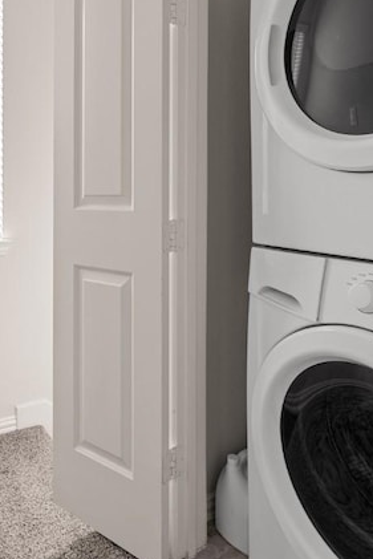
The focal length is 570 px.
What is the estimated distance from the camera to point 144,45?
1.39 metres

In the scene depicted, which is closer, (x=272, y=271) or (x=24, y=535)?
(x=272, y=271)

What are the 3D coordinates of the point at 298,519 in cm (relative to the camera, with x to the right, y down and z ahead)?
(21, 46, 124)

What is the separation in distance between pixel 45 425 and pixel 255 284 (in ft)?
6.04

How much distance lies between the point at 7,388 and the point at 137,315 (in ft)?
4.77

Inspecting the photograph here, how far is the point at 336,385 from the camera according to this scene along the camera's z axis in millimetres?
1139

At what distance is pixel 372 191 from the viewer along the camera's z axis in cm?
103

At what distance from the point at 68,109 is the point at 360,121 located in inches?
35.4

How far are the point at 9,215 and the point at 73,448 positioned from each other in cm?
129

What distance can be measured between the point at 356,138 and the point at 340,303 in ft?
0.99

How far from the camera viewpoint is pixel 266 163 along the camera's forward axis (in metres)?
1.28

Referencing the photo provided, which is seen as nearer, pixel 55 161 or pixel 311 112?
pixel 311 112

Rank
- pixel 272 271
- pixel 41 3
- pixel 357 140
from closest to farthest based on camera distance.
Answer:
pixel 357 140 < pixel 272 271 < pixel 41 3

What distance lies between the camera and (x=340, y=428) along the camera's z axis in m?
1.15

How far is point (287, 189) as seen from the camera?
1223 mm

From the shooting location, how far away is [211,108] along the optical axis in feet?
5.24

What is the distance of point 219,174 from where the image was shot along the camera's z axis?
1.66 metres

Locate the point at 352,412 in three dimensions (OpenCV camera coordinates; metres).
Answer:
(0.30, 0.23, 1.12)

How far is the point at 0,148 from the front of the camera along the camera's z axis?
8.27 ft

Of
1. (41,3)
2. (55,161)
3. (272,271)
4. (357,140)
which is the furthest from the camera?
(41,3)

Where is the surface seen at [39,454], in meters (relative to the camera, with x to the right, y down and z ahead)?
(-0.64, 0.73, 2.51)

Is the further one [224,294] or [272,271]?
[224,294]

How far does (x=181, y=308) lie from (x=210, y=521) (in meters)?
0.67
